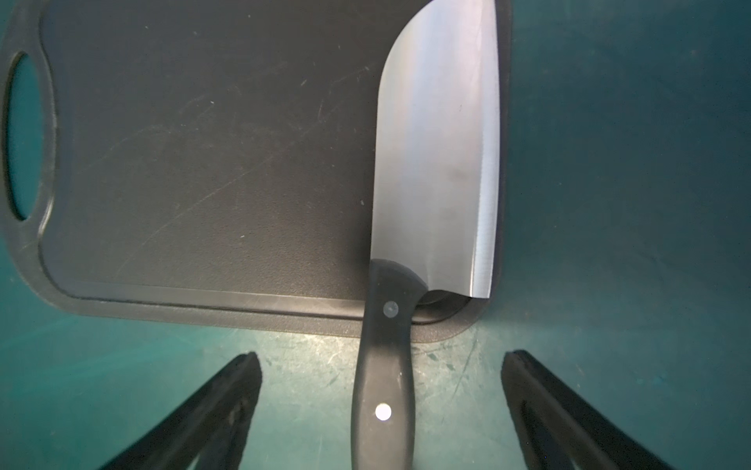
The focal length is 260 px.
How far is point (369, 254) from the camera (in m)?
0.15
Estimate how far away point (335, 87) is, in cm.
15.6
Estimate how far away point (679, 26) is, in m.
0.14
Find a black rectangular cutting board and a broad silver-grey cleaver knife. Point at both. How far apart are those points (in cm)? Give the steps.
Black rectangular cutting board: pixel (202, 214), depth ~ 16.3 cm
Broad silver-grey cleaver knife: pixel (439, 106), depth ~ 14.9 cm
Difference across the image ~ 15.4 cm
Depth difference = 16.3 - 14.9 = 1.4 cm
Distance = sqrt(difference across the image**2 + depth difference**2) = sqrt(15.4**2 + 1.4**2) = 15.5 cm
